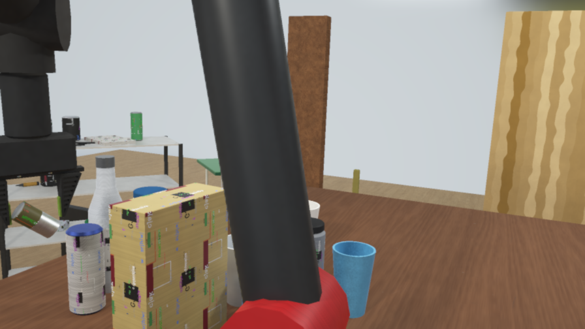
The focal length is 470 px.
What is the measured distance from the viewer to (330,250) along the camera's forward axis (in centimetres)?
104.3

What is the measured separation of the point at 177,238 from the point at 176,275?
4.9 cm

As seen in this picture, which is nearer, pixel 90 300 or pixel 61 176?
pixel 61 176

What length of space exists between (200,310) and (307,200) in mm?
335

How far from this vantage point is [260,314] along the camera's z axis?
1.198 feet

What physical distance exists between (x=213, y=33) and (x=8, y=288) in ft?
2.274

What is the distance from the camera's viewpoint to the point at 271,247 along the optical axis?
372 millimetres

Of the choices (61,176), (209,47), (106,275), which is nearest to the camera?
(209,47)

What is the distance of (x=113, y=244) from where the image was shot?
57.5cm

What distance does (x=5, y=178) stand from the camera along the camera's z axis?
56.5 centimetres

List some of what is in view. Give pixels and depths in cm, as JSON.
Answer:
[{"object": "battery", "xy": [35, 219], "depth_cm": 58.9}, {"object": "cup", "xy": [354, 273], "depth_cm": 73.0}, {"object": "can", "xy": [85, 268], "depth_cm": 71.2}, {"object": "box", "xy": [170, 259], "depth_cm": 58.4}]

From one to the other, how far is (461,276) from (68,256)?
711mm

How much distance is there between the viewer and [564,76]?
7.242 feet

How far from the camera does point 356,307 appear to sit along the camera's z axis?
74.8 centimetres

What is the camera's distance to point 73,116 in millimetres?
2148

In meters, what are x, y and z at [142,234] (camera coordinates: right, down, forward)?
(-0.174, 0.080, 0.545)

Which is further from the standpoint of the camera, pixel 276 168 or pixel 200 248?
pixel 200 248

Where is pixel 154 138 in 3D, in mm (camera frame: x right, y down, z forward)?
(-685, -131, 2344)
